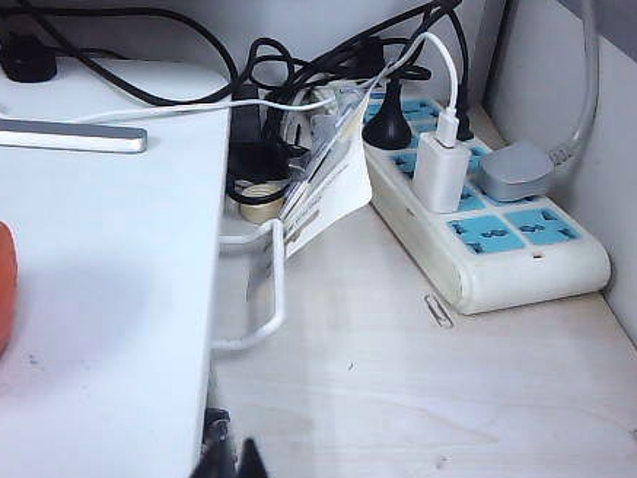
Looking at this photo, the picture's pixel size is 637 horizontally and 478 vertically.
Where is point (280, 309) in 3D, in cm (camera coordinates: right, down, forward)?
(-1.8, 3.4, 32.3)

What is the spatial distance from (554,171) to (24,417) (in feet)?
1.282

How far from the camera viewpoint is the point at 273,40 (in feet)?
1.898

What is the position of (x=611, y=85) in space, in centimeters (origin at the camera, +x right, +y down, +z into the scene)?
(18.2, -9.6, 41.5)

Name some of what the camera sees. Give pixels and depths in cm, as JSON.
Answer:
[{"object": "power strip", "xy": [478, 212], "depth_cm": 41.5}]

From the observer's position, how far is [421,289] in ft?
1.329

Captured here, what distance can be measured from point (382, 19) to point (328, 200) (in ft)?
0.952

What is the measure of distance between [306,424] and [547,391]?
12.6 cm

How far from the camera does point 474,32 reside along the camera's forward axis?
59.5 centimetres

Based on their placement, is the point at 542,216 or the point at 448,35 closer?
the point at 542,216

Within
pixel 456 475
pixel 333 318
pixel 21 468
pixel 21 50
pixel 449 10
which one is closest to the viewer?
pixel 21 468

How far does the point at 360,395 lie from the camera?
333mm

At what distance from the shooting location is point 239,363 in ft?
1.120

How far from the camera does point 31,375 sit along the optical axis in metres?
0.246

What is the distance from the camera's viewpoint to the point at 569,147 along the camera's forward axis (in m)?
0.459

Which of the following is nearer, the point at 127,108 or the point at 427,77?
the point at 127,108

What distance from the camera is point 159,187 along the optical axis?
36.4 cm

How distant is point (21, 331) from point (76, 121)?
0.627 ft
